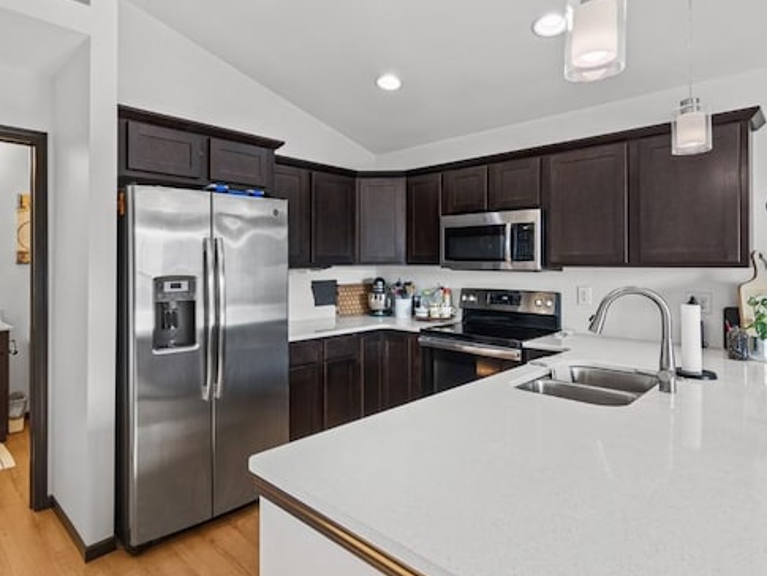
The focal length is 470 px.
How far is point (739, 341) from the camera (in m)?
2.209
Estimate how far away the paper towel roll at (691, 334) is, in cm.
181.0
